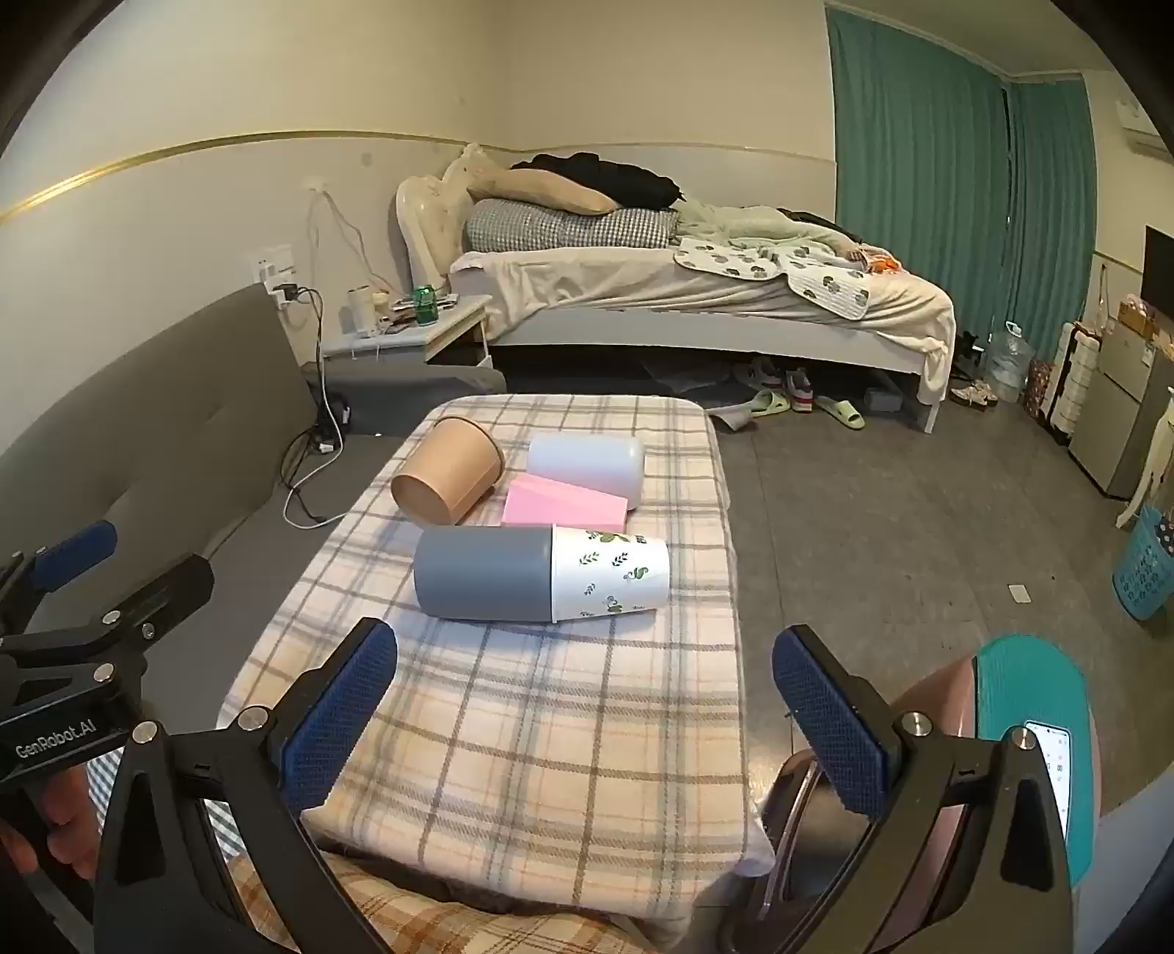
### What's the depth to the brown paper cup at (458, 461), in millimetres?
Approximately 405 mm.

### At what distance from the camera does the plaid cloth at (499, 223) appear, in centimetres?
It's 158.0 cm away.

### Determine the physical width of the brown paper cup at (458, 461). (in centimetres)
7.7 cm wide.

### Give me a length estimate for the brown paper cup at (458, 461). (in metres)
It's about 0.112 m long.

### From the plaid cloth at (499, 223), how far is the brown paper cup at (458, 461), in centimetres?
About 160.3 cm.

